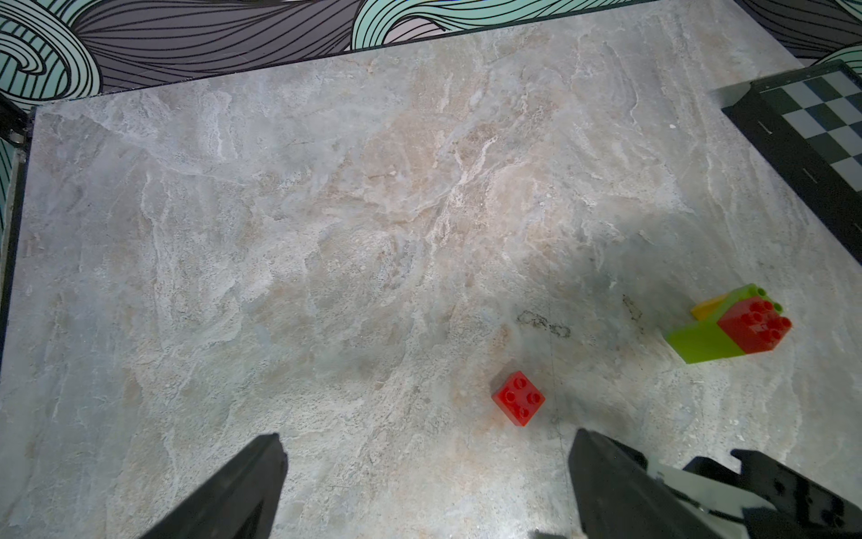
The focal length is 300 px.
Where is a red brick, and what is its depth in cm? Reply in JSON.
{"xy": [519, 398], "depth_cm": 26.8}
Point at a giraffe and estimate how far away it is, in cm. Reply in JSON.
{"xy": [728, 326], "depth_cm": 25.7}
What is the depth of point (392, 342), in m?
0.298
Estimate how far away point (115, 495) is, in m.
0.243
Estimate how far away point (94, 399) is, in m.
0.265
